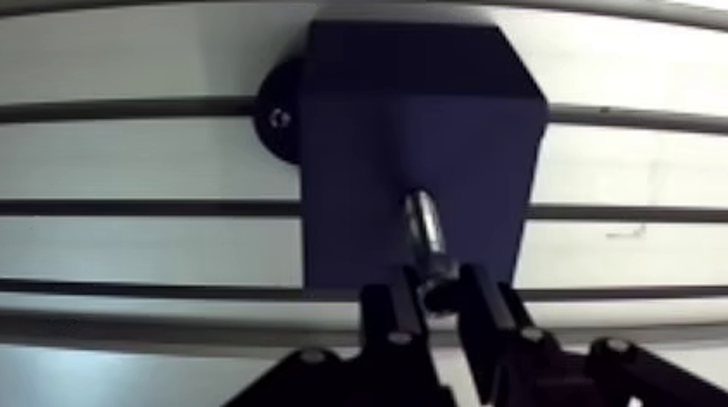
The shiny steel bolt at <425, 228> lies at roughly 7.6 inches from the camera.
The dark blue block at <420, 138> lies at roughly 7.8 inches from the camera.
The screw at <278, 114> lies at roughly 10.1 inches from the camera.
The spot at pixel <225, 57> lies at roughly 10.0 inches from the camera.
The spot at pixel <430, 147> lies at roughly 7.9 inches from the camera.
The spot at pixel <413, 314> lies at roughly 5.9 inches from the camera.
